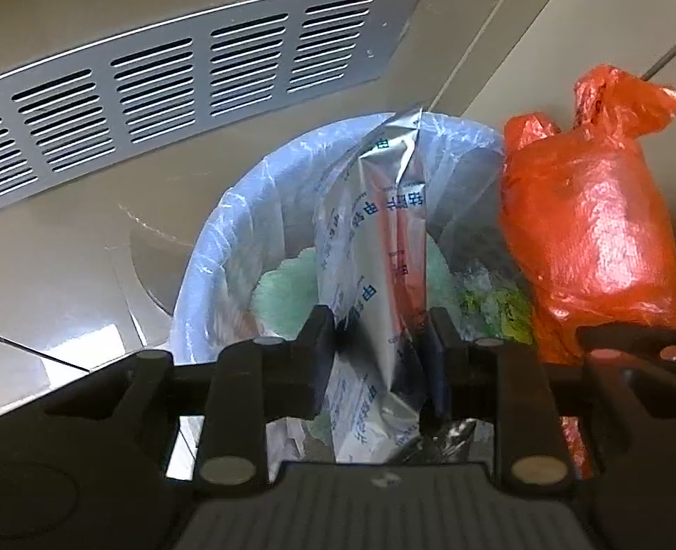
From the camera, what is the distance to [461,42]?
0.851 ft

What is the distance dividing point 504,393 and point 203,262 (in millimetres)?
180

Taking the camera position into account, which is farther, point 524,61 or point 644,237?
point 524,61

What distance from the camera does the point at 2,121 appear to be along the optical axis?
156 mm

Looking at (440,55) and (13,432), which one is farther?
(440,55)

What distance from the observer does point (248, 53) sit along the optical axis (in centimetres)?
19.0

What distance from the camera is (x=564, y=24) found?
0.825 ft

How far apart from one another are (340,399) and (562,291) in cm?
8.2

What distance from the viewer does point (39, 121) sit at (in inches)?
6.57

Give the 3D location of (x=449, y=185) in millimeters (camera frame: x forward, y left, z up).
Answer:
(317, -68, 54)

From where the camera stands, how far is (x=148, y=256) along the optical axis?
1.139 ft

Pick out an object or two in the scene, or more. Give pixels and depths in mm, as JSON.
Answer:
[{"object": "white lattice trash bin", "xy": [228, 237], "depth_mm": 247}, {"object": "silver foil packet", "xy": [385, 251], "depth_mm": 144}, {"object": "metal vent grille", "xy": [142, 94], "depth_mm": 184}]

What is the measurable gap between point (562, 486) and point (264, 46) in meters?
0.182

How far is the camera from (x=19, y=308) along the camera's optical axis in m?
0.331

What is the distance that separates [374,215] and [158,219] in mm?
193

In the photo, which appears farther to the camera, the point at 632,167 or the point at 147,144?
the point at 147,144

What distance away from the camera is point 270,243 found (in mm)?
293

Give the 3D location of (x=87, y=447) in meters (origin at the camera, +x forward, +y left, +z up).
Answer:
(0.067, 0.036, -0.026)
